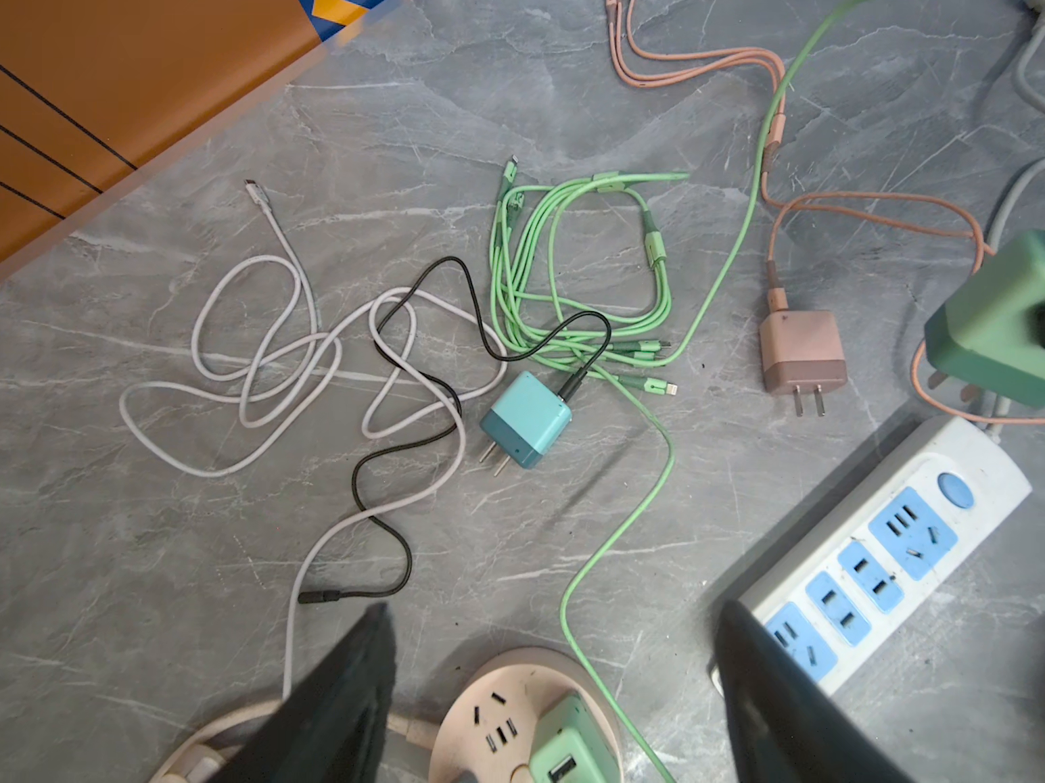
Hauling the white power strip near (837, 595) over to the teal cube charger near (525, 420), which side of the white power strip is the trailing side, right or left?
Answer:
Right.
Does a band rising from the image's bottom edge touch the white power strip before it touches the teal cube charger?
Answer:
Yes.
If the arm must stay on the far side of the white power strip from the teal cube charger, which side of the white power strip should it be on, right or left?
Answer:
Right.
